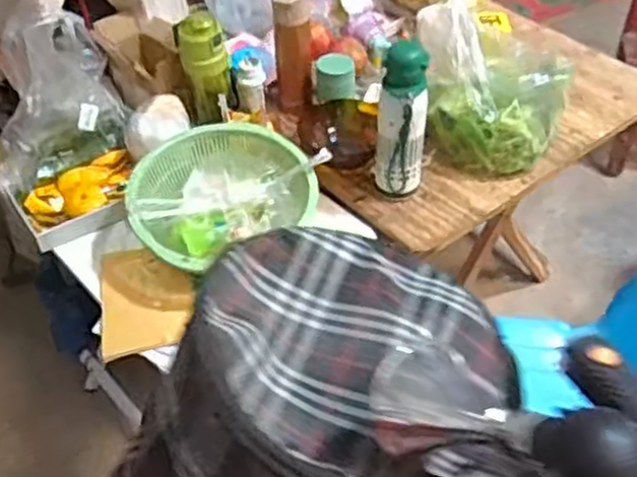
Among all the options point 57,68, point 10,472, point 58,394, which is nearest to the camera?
point 57,68

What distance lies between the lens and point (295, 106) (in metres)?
1.335

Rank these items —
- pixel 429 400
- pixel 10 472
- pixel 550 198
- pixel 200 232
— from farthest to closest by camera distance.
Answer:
pixel 550 198 → pixel 10 472 → pixel 200 232 → pixel 429 400

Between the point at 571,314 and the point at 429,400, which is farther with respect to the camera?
the point at 571,314

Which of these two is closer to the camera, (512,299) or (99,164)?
(99,164)

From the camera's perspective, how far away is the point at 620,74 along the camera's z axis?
4.670 ft

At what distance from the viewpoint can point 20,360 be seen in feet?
5.174

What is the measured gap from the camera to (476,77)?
1.191m

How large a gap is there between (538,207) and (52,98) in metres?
1.376

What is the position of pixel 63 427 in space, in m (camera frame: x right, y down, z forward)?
(-0.536, 0.398, 1.573)

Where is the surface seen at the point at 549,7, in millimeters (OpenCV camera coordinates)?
(735, -736, 2467)

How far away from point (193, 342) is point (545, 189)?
177.1 centimetres

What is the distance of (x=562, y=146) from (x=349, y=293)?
2.768 ft

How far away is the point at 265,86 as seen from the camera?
1.351 m

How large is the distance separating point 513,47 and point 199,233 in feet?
1.966

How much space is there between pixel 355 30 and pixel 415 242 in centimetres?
50.5

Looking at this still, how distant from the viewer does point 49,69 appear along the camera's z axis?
1.151 meters

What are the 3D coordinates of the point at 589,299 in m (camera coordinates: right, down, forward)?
(0.609, 0.138, 1.722)

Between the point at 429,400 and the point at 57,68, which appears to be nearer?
the point at 429,400

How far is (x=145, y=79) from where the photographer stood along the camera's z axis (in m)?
1.263

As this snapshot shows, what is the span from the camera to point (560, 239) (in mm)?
1773

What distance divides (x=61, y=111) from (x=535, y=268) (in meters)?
1.058

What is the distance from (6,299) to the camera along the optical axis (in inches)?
68.62
